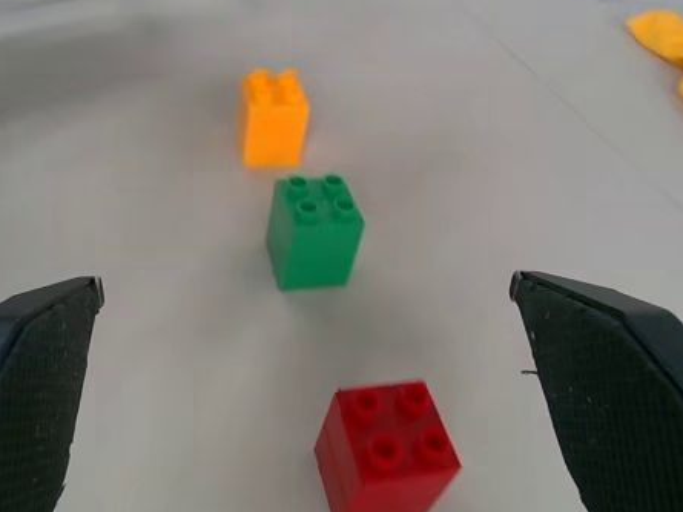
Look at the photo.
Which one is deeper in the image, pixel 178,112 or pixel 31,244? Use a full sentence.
Seen from the camera, of pixel 31,244 and pixel 178,112 the further one is pixel 178,112.
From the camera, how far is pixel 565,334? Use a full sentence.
Pixel 565,334 is at a depth of 90 mm.
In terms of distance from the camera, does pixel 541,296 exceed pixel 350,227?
no
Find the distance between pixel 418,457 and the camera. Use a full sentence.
The z-distance from the camera to pixel 418,457 is 183 mm.
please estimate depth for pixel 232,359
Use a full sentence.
Pixel 232,359 lies at roughly 233 mm from the camera.
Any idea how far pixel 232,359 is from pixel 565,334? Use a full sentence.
The actual distance between pixel 232,359 and pixel 565,334 is close to 163 mm.
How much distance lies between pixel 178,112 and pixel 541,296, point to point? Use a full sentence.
The actual distance between pixel 178,112 and pixel 541,296 is close to 286 mm.
